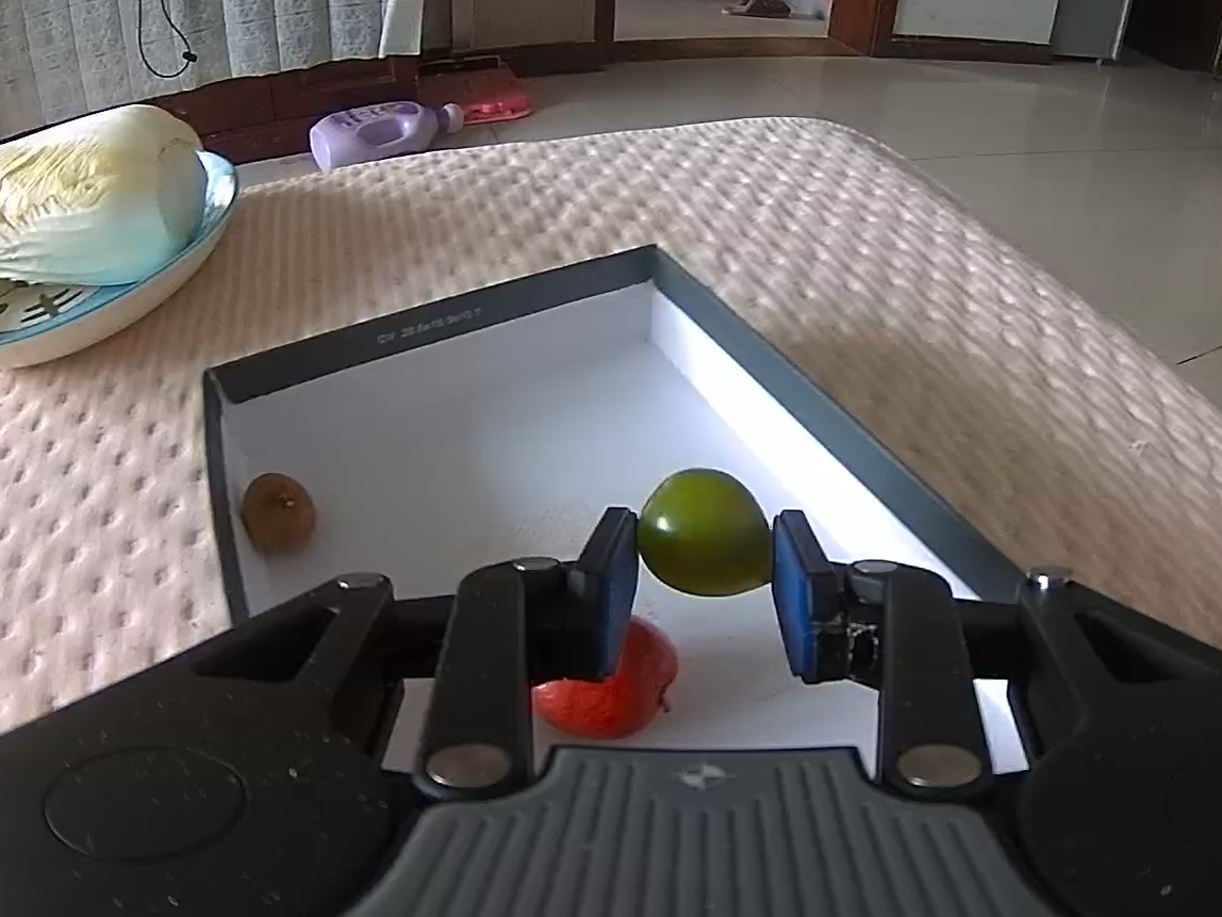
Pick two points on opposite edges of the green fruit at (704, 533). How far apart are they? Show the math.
Actual size ≈ 2.4 cm
Endpoints: (704, 469), (704, 596)
Apparent size = 596 - 469 = 127 px
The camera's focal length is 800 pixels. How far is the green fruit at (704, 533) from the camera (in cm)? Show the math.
Depth = focal length × actual size / apparent size = 800 × 2.4 / 127 = 15.1 cm
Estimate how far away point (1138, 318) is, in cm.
135.0
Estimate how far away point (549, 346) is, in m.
0.290
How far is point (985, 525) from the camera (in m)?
0.253
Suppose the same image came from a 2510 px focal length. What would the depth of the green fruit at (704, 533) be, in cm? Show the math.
Depth = focal length × actual size / apparent size = 2510 × 2.4 / 127 = 47.4 cm
